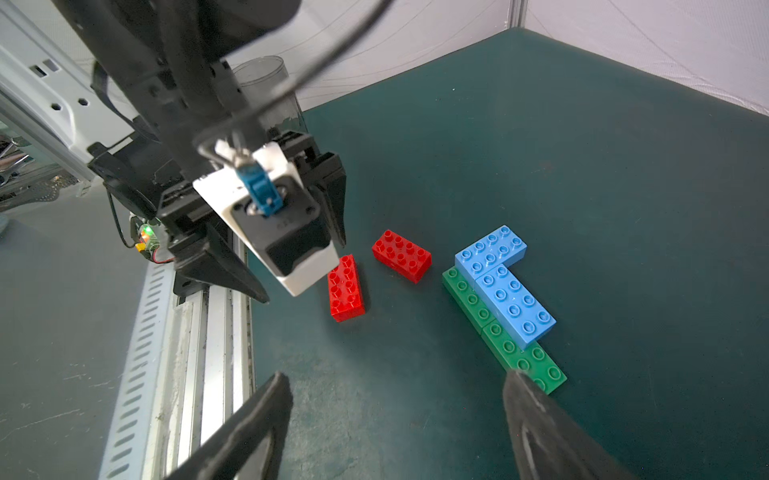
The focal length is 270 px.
Please say which way the green building block @ (530, 361) must be moved horizontally for it to be centred in this photo.
left

Is the blue brick @ (511, 302) at a distance of at most 30 cm from the gripper's fingertips, in a straight line?
yes

Tell me: right or left, which direction moves the gripper toward the green brick @ (471, 304)?
right

